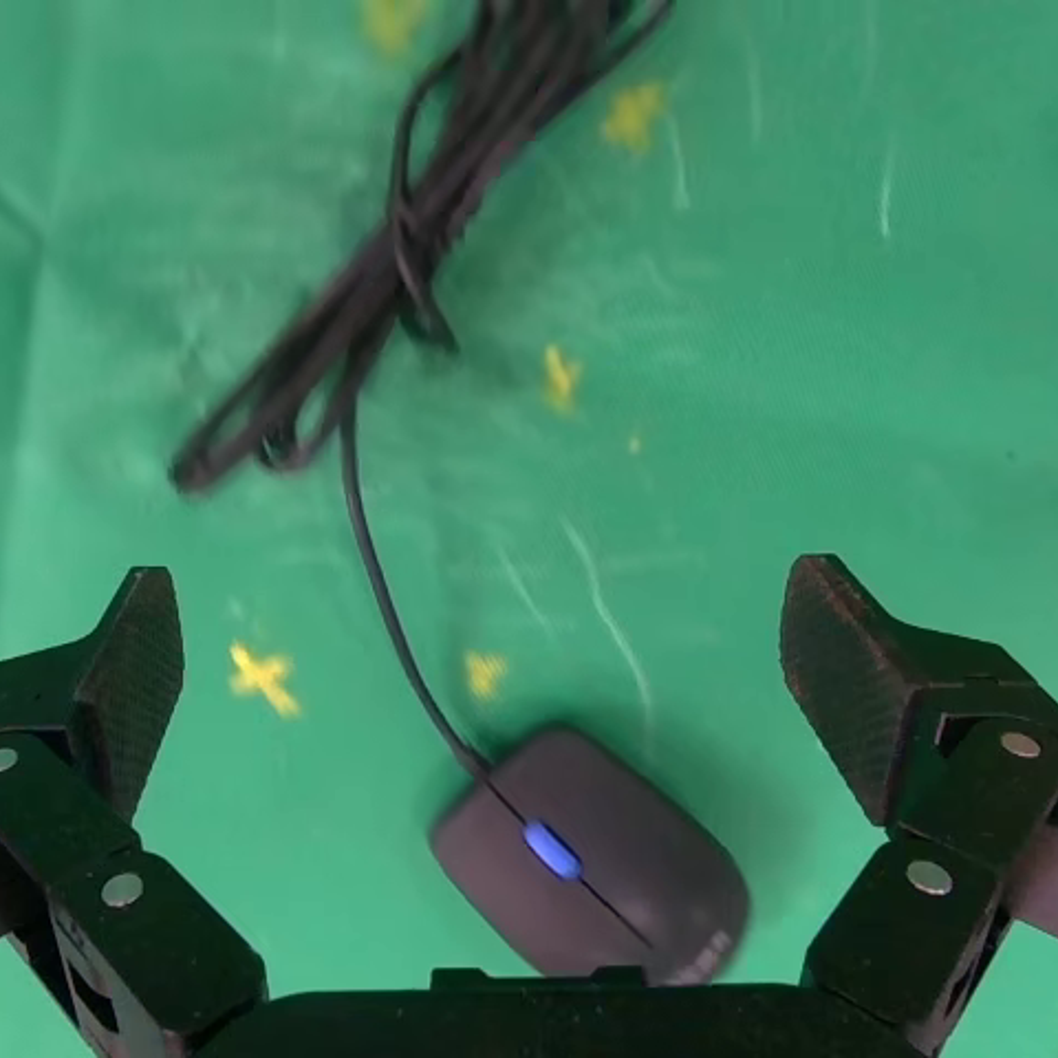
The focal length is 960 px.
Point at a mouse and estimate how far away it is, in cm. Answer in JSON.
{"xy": [594, 847], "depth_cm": 26.4}
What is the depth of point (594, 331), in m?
0.22
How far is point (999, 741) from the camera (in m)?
0.10
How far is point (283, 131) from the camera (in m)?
0.19
